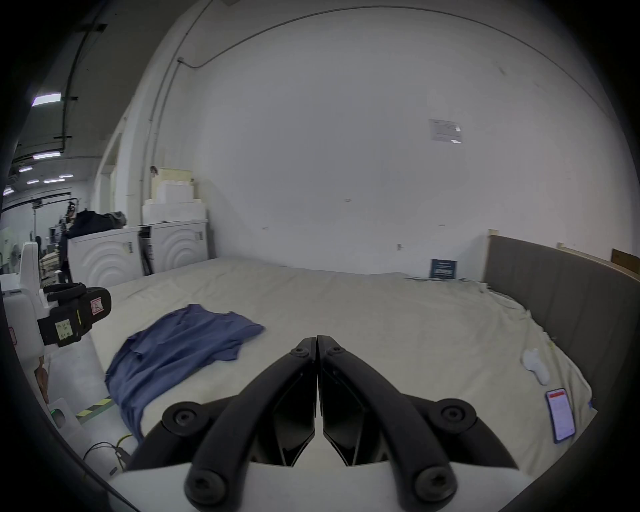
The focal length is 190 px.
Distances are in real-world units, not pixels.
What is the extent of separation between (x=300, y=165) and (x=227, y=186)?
2.381 feet

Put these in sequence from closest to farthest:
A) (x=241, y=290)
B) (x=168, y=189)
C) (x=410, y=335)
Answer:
(x=410, y=335) < (x=241, y=290) < (x=168, y=189)

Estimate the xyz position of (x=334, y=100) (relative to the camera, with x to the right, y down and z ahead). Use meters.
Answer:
(0.098, -1.112, 1.055)

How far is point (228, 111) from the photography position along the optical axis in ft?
4.417

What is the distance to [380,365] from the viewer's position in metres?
0.393

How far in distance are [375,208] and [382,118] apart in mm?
627

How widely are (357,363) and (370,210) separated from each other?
1160 millimetres

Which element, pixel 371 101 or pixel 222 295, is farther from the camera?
pixel 371 101

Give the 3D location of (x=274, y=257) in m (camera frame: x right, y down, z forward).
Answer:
(-0.357, 0.005, 1.435)

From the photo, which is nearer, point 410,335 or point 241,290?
point 410,335

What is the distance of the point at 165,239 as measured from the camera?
109.4 cm

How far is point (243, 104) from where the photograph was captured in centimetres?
128.4

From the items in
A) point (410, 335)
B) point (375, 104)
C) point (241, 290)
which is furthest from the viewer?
point (375, 104)

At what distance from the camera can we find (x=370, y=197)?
1127mm

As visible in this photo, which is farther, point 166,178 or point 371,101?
point 166,178

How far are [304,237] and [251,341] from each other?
3.041 ft

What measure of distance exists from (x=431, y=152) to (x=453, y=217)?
428 mm

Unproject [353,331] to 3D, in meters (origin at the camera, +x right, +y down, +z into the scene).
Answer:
(0.101, 0.226, 0.541)

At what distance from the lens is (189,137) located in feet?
5.149

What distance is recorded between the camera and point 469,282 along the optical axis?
86.9cm

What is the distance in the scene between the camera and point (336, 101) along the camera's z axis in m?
1.051

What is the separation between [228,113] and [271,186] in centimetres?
100.3

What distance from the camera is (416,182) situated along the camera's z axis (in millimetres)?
1014
